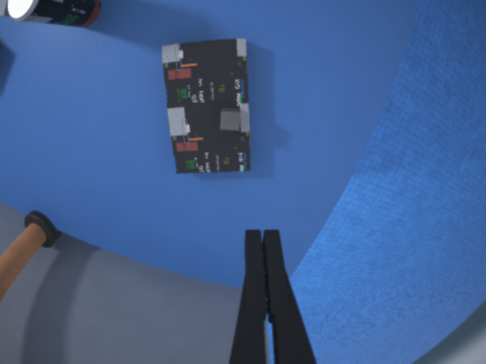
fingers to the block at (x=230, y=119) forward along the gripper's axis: 19.8 cm.
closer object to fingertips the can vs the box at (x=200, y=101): The box.
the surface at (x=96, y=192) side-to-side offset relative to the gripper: 25.0 cm to the left.
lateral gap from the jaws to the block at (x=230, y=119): 1.8 cm to the left.
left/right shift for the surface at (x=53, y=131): 31.7 cm to the left.
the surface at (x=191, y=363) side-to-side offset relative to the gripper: 9.0 cm to the left.
